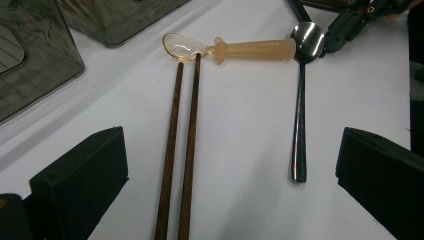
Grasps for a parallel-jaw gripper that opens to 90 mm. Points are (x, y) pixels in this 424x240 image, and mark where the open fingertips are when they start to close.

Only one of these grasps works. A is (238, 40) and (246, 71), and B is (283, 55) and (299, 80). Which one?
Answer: A

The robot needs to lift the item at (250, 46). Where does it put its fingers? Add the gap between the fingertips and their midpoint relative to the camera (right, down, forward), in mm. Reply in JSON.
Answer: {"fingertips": [[243, 36], [253, 75]], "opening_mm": 60, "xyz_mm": [36, -66, 218]}

